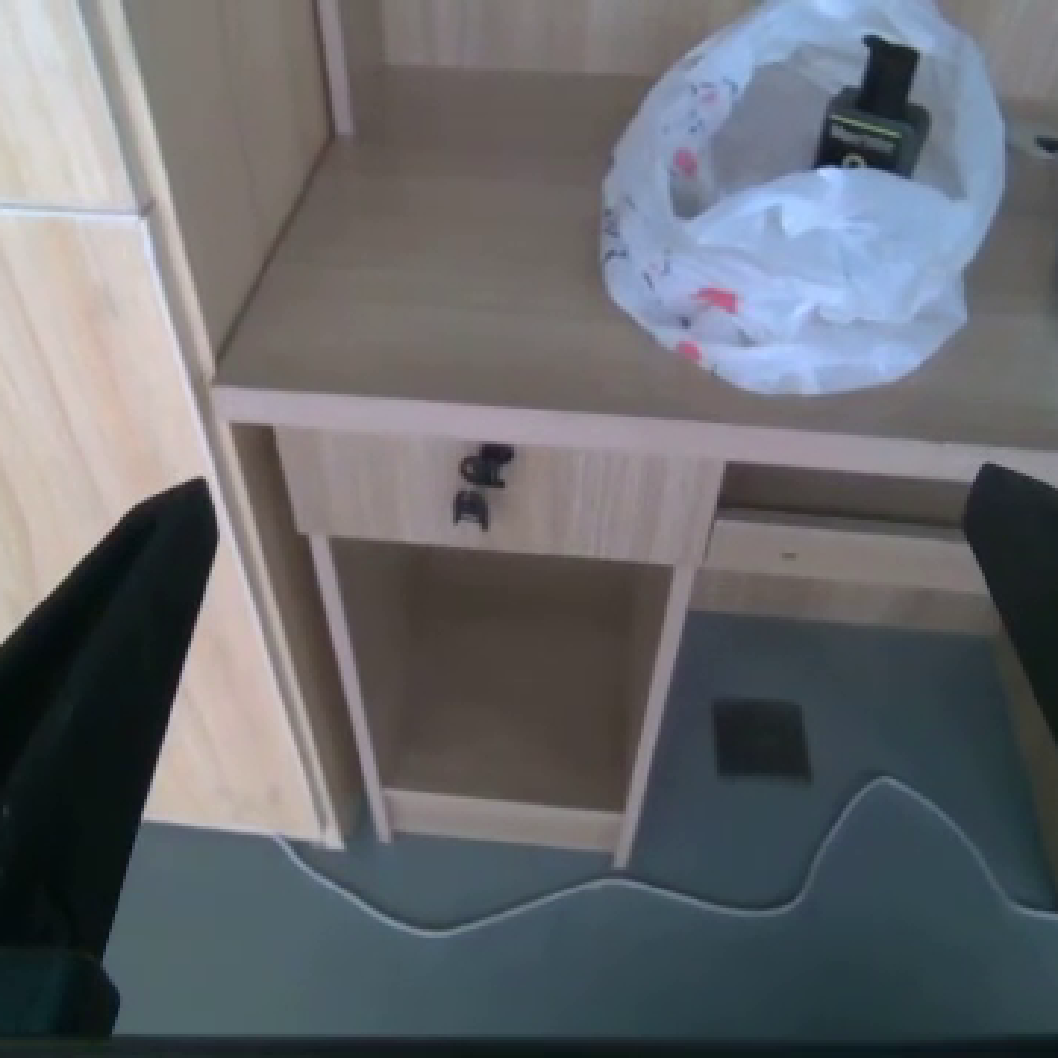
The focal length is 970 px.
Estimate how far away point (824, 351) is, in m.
0.522
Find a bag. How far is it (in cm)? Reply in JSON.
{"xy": [806, 192], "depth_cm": 45.8}
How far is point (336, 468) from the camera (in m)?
0.589
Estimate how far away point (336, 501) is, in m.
0.609
